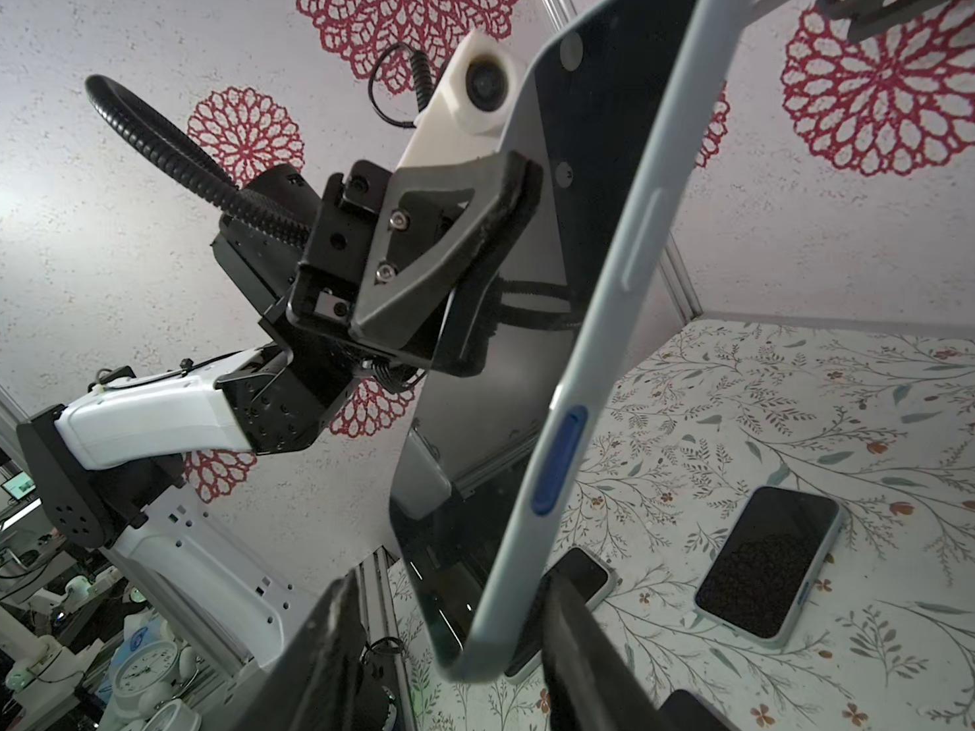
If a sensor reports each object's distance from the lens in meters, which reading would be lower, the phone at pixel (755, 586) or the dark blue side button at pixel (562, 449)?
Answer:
the dark blue side button
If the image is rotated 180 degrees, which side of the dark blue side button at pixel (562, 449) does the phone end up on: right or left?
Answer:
left
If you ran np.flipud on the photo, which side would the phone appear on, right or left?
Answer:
right
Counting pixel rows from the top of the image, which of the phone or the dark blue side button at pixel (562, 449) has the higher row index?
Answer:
the phone
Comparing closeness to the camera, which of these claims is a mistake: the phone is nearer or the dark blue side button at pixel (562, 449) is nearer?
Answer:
the phone is nearer
